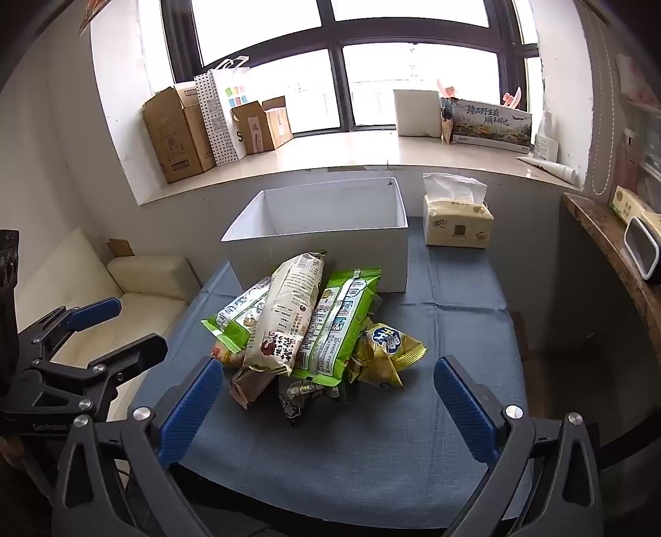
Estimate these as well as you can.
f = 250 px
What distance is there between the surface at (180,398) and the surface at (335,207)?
50.1 centimeters.
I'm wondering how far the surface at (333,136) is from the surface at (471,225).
71.3 centimeters.
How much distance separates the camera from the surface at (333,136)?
88.4 centimeters.
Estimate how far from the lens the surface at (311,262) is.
32.6 centimeters.
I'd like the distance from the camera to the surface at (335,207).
52.5 centimeters.
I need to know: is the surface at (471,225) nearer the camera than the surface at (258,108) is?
Yes.
